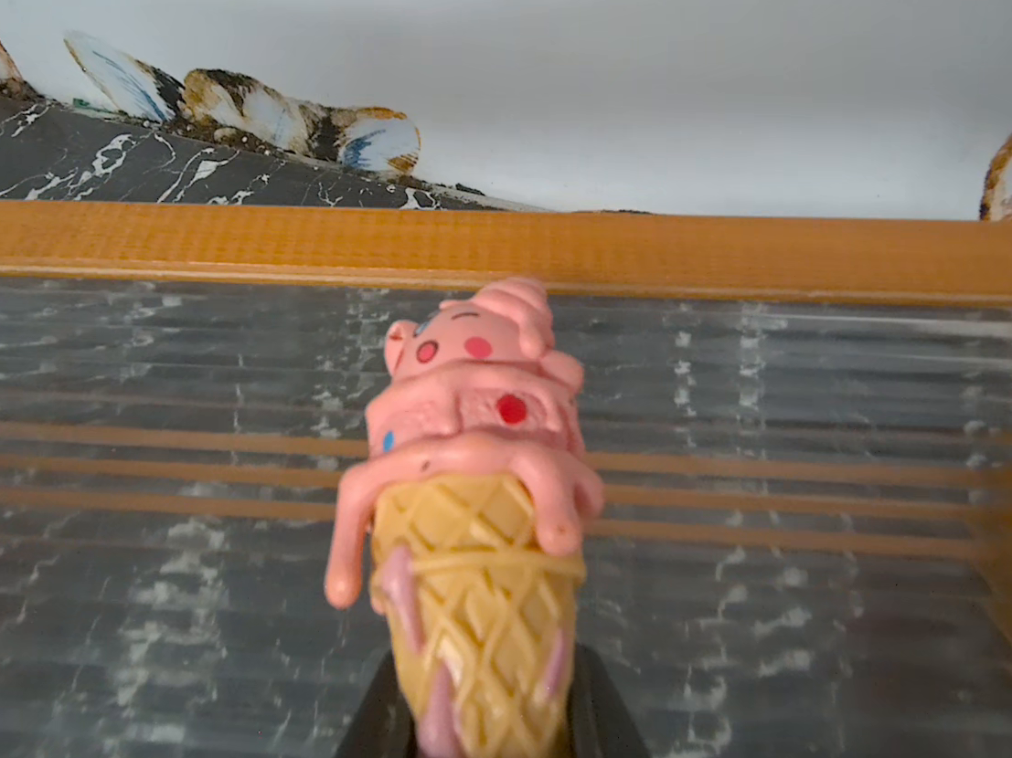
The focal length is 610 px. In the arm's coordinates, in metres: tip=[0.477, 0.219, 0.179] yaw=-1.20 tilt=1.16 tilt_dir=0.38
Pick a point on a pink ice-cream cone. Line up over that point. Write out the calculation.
Pink ice-cream cone: pixel (479, 531)
Where the gripper would land: (498, 677)
Error right in the picture ~ -0.001 m
Error up in the picture ~ 0.009 m
Picture right, in the arm's axes = (cos(yaw), sin(yaw)) = (cos(-1.20), sin(-1.20)) = (0.362, -0.932)
Picture up, in the arm's axes = (-sin(yaw), cos(yaw)) = (0.932, 0.362)
Move = error right * picture right + error up * picture up = -0.001 * (0.362, -0.932) + 0.009 * (0.932, 0.362) = (0.008, 0.004) m
Goal = tip + move = (0.477, 0.219) + (0.008, 0.004) = (0.485, 0.223) m
Length of the move = sqrt(0.008**2 + 0.004**2) = 0.009 m
Lined up before the move (within 0.02 m)? 0.009 < 0.02, so yes
